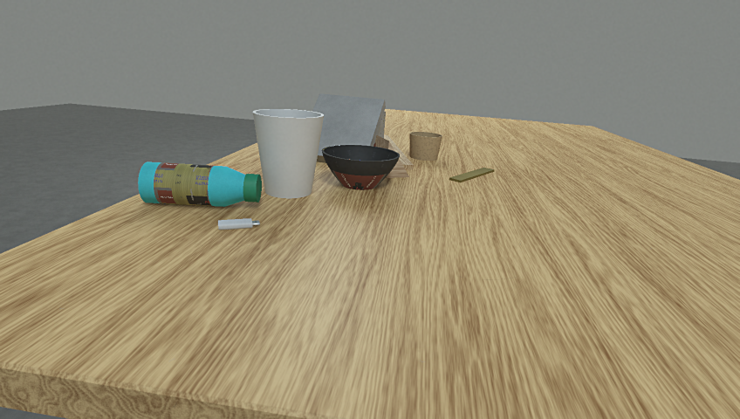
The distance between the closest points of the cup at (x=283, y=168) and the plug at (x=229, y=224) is 8 centimeters.
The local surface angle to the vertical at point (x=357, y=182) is 38°.
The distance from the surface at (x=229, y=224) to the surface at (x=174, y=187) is 8 centimeters.
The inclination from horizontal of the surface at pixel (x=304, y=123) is 83°.
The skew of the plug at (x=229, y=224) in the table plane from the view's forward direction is 69°.
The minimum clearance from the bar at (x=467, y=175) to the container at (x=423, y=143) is 9 centimeters.
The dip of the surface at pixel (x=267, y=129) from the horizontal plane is 82°.
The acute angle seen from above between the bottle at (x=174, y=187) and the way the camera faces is 86°.
